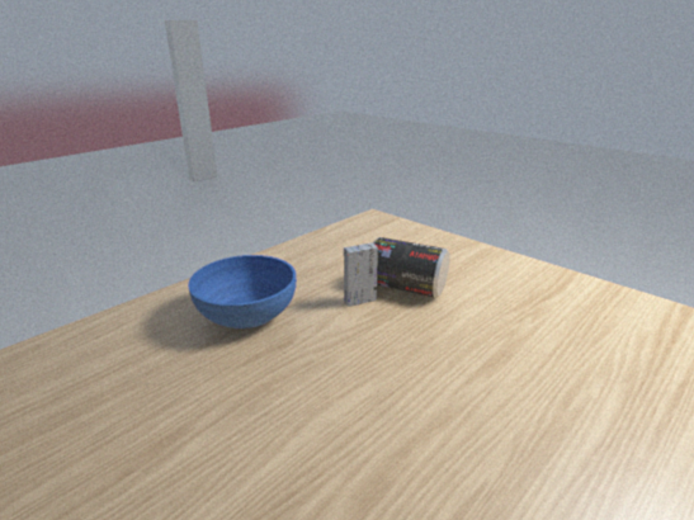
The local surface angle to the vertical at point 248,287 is 46 deg.
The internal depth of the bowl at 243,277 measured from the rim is 5 cm.
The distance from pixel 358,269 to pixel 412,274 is 8 cm.
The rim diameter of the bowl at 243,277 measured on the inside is 14 cm.
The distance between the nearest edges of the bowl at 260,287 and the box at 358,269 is 7 cm.
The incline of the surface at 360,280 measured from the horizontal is 90 deg.
